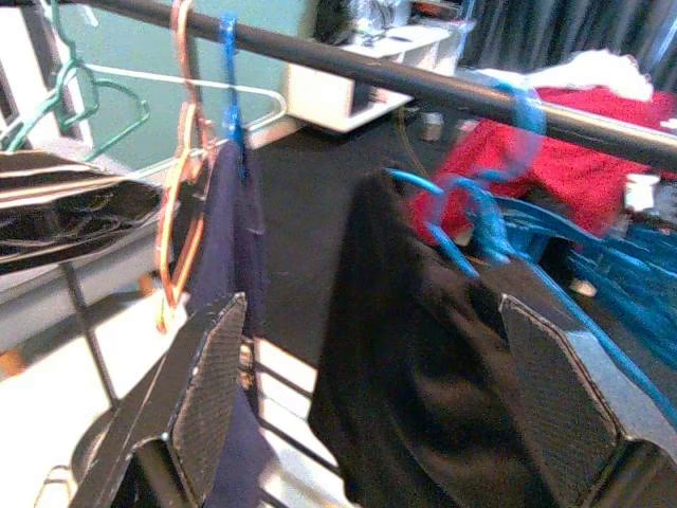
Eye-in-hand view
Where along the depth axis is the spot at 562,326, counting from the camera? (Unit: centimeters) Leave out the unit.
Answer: 8.7
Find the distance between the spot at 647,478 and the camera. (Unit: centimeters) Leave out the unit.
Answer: 7.0
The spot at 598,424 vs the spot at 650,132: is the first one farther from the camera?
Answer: No.
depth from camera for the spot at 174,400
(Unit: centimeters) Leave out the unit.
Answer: 7.4
